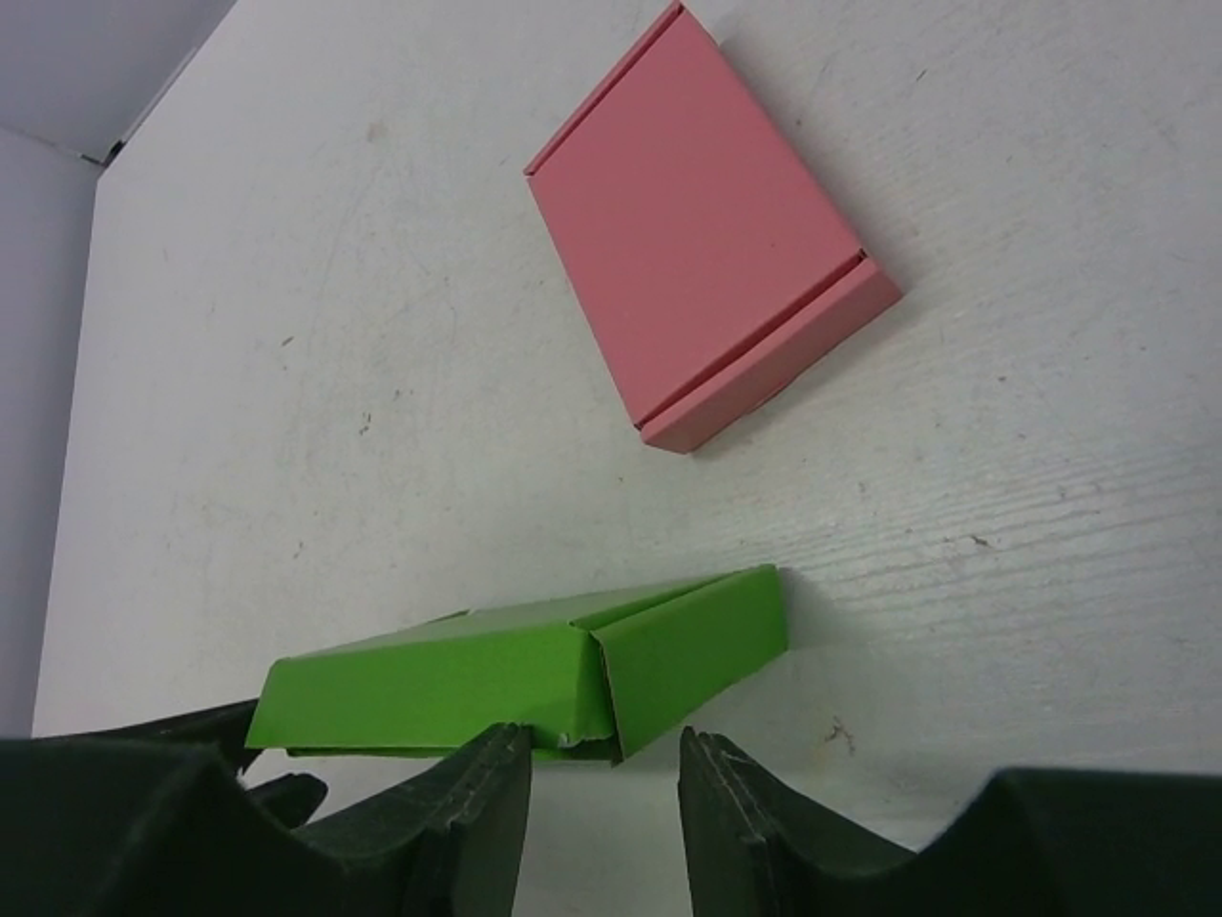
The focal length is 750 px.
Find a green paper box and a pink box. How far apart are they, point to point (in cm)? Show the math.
Green paper box: pixel (604, 669), depth ≈ 14.2 cm
Pink box: pixel (715, 266), depth ≈ 21.0 cm
Difference in the image plane ≈ 9.8 cm
Depth difference = 21.0 - 14.2 = 6.8 cm
Straight-line distance = sqrt(difference in the image plane^2 + depth difference^2) = sqrt(9.8^2 + 6.8^2) = 11.9 cm
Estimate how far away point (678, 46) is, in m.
0.233
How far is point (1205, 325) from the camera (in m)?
0.156
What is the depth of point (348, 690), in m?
0.188
